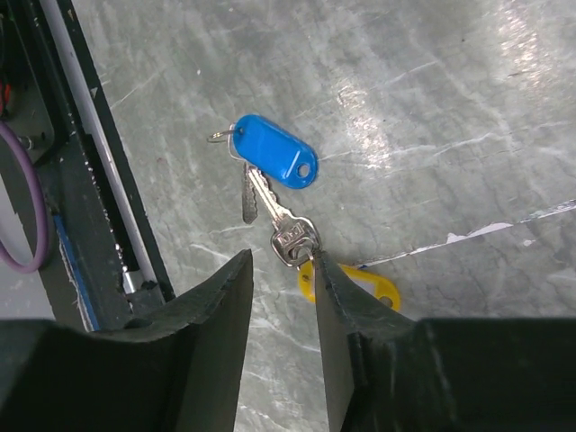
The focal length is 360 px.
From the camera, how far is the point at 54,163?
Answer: That's 27.2cm.
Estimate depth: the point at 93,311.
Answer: Approximately 27.6cm.
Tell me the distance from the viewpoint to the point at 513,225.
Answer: 12.7cm.
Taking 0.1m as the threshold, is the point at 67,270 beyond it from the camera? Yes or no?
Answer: Yes
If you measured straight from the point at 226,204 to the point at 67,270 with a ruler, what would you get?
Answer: Roughly 17.2cm.
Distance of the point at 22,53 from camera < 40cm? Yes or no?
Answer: Yes
